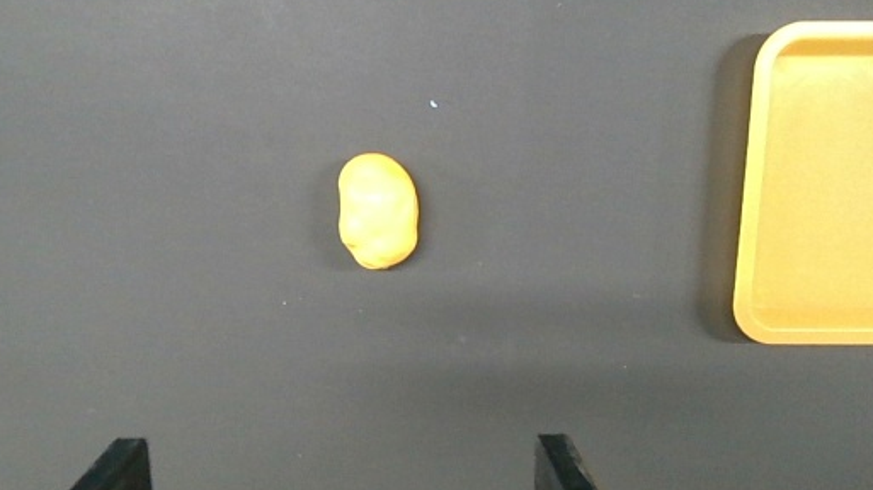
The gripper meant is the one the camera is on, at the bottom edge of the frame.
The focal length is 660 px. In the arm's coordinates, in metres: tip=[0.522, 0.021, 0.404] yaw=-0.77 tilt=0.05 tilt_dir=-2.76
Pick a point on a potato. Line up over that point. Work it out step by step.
Potato: at (378, 211)
Where the gripper would land: (383, 245)
Error right in the image ≈ -0.004 m
Error up in the image ≈ 0.027 m
Image right, in the arm's axes = (cos(yaw), sin(yaw)) = (cos(-0.77), sin(-0.77)) = (0.718, -0.696)
Image up, in the arm's axes = (-sin(yaw), cos(yaw)) = (0.696, 0.718)
Move = error right * image right + error up * image up = -0.004 * (0.718, -0.696) + 0.027 * (0.696, 0.718) = (0.016, 0.022) m
New position = tip + move = (0.522, 0.021) + (0.016, 0.022) = (0.538, 0.043) m
Distance to move = sqrt(0.016^2 + 0.022^2) = 0.027 m
Lined up to begin with (within 0.02 m)? 0.027 >= 0.02, so no
